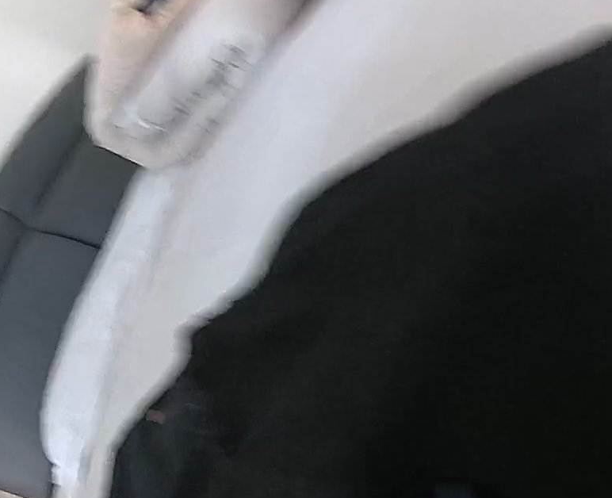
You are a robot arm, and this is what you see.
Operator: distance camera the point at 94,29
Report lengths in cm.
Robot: The camera is separated from the point at 94,29 by 215cm.
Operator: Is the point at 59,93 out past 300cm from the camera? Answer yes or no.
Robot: no
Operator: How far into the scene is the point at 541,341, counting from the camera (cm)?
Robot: The estimated depth of the point at 541,341 from the camera is 12cm.
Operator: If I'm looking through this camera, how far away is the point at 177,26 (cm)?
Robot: The distance between the lens and the point at 177,26 is 100cm.
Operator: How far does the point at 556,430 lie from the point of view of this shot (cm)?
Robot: In this image, the depth of the point at 556,430 is roughly 10cm.
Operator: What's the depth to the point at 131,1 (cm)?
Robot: The estimated depth of the point at 131,1 from the camera is 99cm.
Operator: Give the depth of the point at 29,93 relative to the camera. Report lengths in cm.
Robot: The camera's distance to the point at 29,93 comes out to 182cm.
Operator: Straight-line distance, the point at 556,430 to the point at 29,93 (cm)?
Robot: The real-world distance between the point at 556,430 and the point at 29,93 is approximately 228cm.
